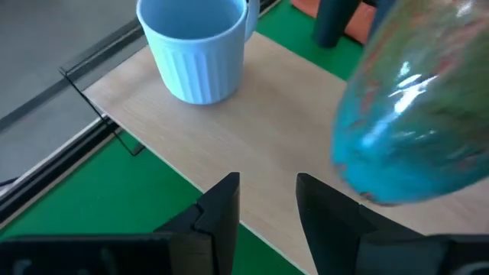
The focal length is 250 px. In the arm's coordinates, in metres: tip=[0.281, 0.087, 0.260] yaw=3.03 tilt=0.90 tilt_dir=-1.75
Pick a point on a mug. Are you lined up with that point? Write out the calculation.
Mug: at (197, 30)
Where the gripper would land, going straight down: (247, 234)
Offset right in the image: about -0.054 m
Offset up in the image: about 0.177 m
Image right, in the arm's axes = (cos(yaw), sin(yaw)) = (cos(3.03), sin(3.03)) = (-0.994, 0.111)
Image up, in the arm's axes = (-sin(yaw), cos(yaw)) = (-0.111, -0.994)
Move = offset right * image right + offset up * image up = -0.054 * (-0.994, 0.111) + 0.177 * (-0.111, -0.994) = (0.034, -0.182) m
Target = tip + move = (0.281, 0.087) + (0.034, -0.182) = (0.315, -0.095) m
Length of the move = sqrt(0.034^2 + (-0.182)^2) = 0.185 m
Lined up (within 0.02 m)? 0.185 >= 0.02, so no
